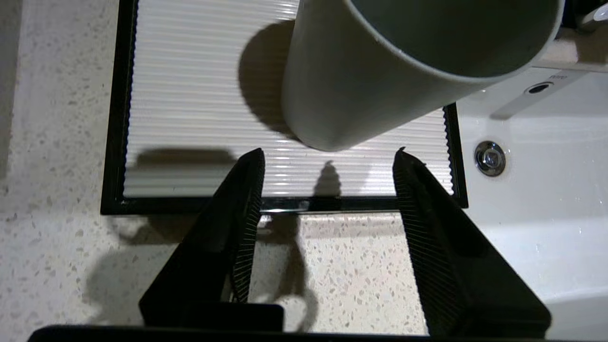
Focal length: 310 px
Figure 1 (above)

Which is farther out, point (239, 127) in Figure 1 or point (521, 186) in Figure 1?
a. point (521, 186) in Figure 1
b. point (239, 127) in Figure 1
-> a
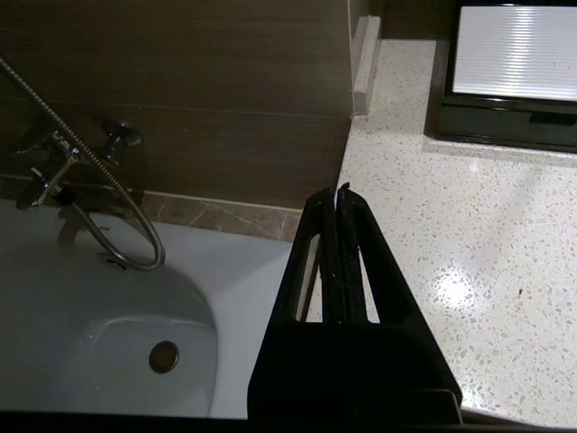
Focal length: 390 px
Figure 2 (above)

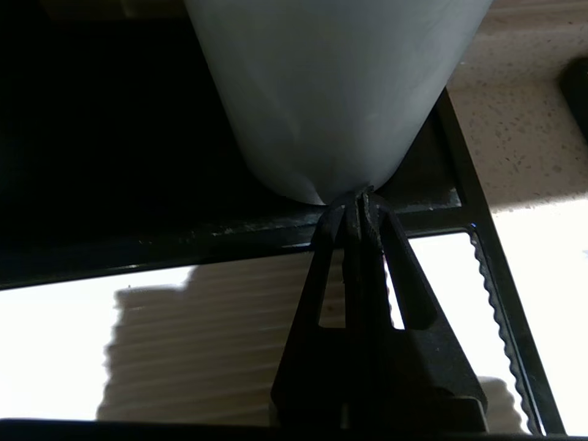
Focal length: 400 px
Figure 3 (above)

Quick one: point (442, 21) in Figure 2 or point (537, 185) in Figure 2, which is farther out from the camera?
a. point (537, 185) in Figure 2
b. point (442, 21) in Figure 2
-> b
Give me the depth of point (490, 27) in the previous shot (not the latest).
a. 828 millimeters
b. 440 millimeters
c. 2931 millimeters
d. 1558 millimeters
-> b
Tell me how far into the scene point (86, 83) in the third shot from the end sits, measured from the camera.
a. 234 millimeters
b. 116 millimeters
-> a
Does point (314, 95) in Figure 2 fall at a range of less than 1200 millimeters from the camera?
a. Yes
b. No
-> a
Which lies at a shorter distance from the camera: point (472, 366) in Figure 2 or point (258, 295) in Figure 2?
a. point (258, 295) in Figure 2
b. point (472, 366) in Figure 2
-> b
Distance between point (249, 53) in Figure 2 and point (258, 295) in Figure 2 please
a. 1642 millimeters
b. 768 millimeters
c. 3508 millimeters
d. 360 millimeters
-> d
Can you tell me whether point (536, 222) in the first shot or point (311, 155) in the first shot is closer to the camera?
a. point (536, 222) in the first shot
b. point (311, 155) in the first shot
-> b
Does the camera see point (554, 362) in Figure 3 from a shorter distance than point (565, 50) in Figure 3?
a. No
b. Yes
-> b
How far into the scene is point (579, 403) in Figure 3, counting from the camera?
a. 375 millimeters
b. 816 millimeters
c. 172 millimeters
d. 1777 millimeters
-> c
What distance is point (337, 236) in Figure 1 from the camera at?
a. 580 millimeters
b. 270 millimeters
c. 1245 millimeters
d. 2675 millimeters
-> b
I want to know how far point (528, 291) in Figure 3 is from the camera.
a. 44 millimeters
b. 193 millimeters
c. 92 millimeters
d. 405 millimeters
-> b
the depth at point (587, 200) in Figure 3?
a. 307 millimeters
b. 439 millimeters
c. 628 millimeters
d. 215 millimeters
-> d
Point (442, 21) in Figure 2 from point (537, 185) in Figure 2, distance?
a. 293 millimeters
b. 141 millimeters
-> a
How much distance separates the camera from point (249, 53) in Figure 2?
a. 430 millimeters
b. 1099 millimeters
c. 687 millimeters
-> a
